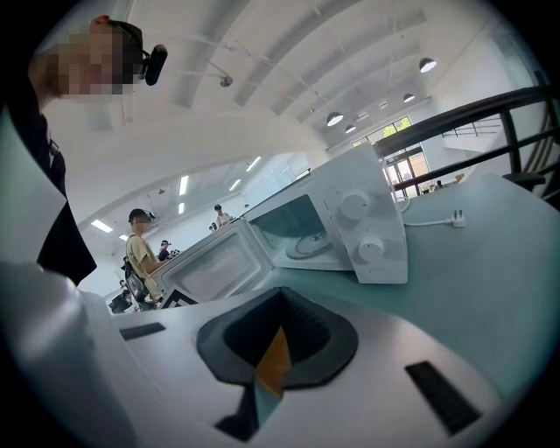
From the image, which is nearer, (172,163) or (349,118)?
(172,163)

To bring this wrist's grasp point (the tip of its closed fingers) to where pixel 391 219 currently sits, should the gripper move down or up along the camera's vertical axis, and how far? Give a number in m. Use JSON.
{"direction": "up", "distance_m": 0.057}

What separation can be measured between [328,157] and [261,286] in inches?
246.88

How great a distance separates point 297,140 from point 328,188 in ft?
15.45

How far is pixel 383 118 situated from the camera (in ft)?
11.71

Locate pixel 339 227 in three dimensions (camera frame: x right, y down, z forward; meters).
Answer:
(0.095, 0.008, 0.212)

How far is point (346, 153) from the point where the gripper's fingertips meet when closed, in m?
0.17

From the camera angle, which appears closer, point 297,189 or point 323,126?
point 297,189

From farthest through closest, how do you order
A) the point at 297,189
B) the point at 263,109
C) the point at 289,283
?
1. the point at 263,109
2. the point at 289,283
3. the point at 297,189

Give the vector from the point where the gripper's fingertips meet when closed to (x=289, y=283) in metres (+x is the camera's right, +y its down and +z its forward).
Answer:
(0.028, 0.143, 0.294)

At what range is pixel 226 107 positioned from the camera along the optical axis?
2.40 meters

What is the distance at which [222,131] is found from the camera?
2293 mm

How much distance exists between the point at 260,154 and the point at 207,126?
1307 mm

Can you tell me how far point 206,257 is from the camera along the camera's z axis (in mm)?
382

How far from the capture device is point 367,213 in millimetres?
164

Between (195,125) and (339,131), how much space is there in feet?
17.34

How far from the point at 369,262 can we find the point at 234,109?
12.904 ft

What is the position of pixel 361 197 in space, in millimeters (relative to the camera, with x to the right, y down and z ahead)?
(99, -31, 150)

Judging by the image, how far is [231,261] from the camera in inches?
16.76

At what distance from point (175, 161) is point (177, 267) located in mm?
2193

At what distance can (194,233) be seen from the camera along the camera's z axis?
4467mm

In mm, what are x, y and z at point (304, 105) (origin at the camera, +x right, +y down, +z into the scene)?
(715, -3911, 3549)

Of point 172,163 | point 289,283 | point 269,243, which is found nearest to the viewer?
point 289,283

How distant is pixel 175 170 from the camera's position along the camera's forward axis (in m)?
1.63

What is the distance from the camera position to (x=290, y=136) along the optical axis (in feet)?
12.41

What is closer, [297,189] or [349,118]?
[297,189]

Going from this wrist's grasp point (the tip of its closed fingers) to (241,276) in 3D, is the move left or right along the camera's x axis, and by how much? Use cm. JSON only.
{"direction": "left", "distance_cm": 14.0}
